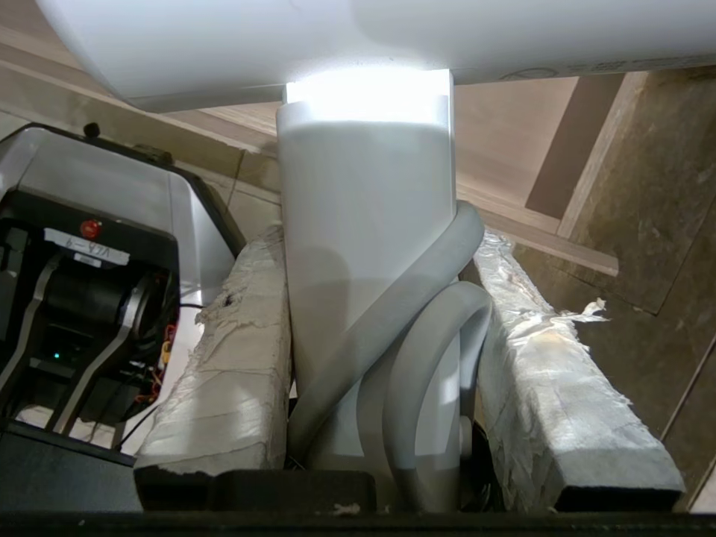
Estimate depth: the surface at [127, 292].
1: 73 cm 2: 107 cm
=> 1
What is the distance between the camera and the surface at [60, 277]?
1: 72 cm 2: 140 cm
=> 1
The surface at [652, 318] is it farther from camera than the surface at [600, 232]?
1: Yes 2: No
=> 2
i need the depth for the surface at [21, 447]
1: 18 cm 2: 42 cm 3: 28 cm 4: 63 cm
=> 3
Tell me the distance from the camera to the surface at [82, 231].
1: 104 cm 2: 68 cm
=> 2
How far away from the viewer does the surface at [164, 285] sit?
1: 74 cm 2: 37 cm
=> 1
